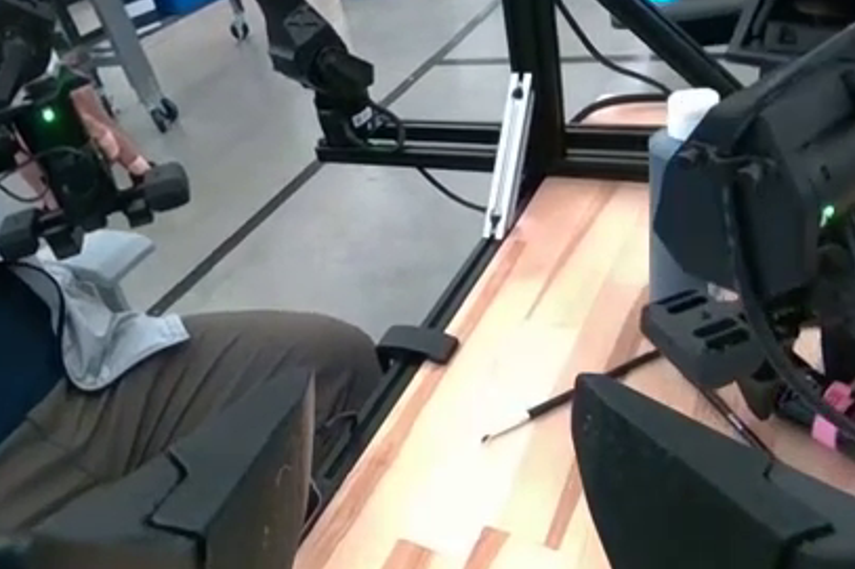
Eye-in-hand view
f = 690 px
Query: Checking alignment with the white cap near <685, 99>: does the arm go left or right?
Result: Right
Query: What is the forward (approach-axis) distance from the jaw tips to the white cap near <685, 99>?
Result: ~318 mm
